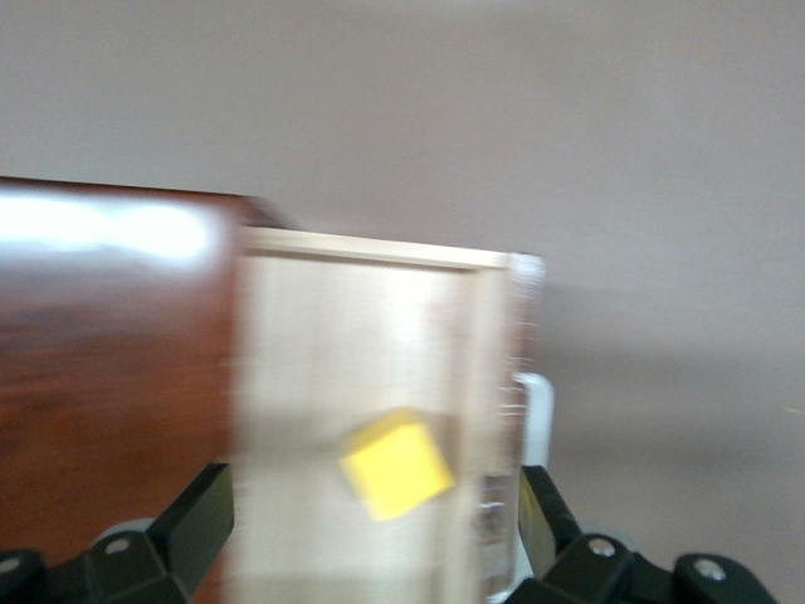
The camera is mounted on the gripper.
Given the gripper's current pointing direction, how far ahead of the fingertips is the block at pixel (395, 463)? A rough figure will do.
Something like 0.13 metres.
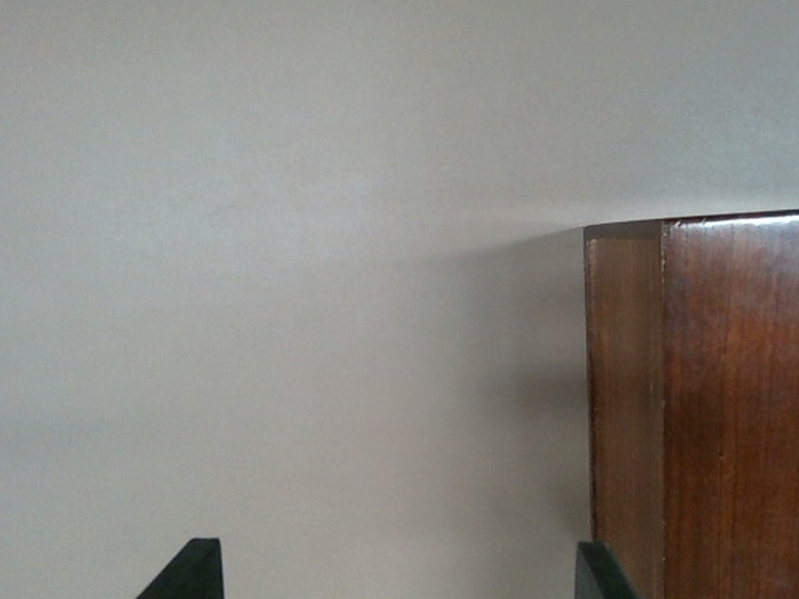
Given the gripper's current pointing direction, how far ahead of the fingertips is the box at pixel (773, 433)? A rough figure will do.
Something like 0.21 metres.
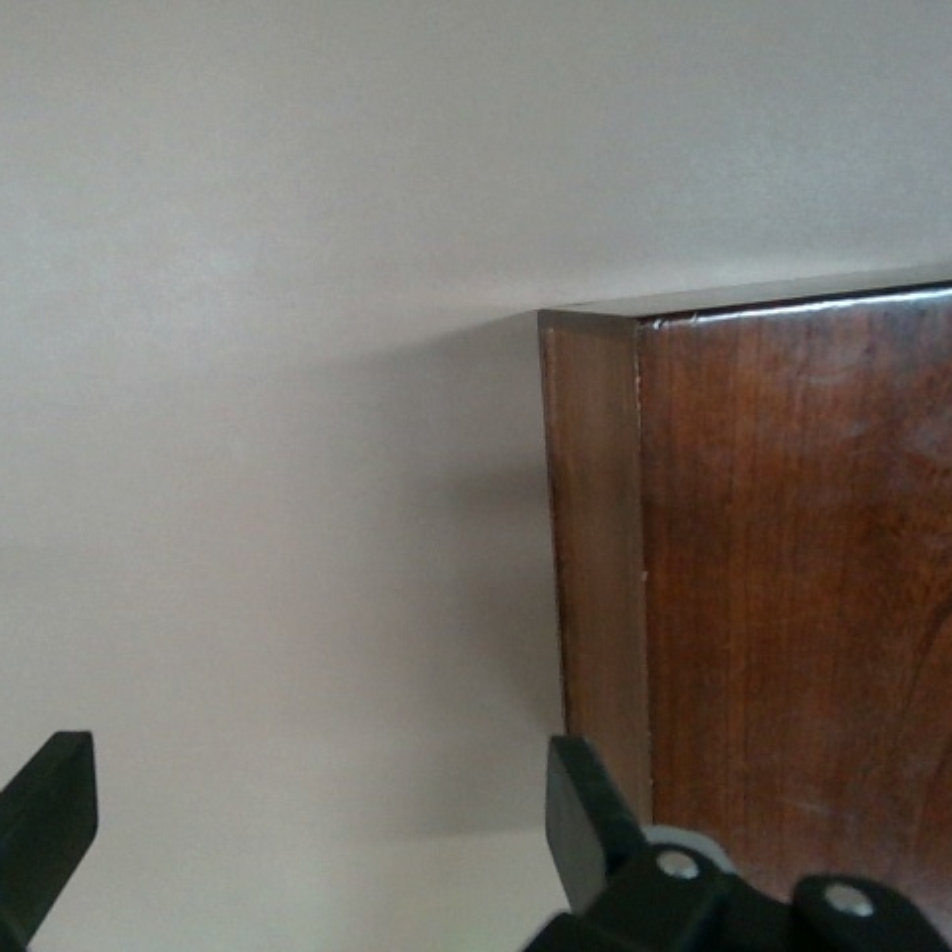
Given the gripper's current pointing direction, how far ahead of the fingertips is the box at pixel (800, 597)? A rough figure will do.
Something like 0.18 metres.
